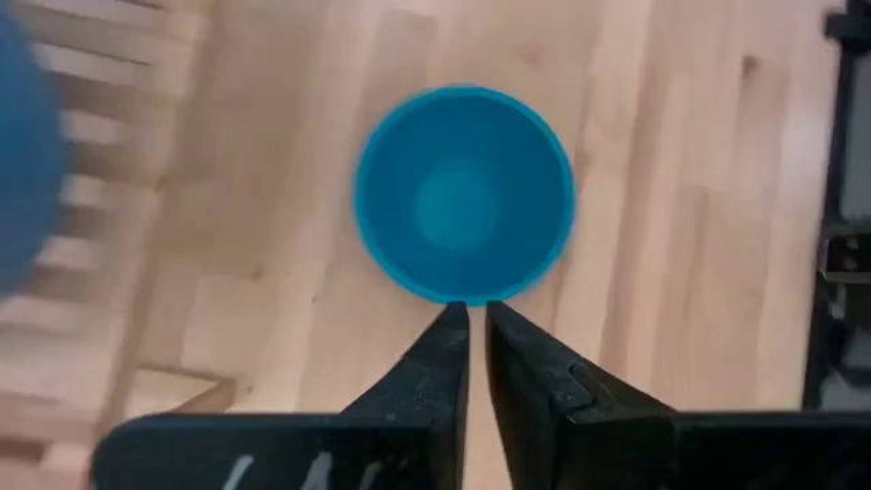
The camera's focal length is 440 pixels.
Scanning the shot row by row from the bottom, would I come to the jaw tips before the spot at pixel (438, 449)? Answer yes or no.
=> No.
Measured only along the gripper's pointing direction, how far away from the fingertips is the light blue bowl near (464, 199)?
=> Approximately 10.3 inches.
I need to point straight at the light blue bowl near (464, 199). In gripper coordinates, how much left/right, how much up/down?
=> 0.4 inches to the right, 1.2 inches down.
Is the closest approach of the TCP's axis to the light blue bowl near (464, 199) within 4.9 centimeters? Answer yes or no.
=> Yes.
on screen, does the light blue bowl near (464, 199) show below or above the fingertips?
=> Above.
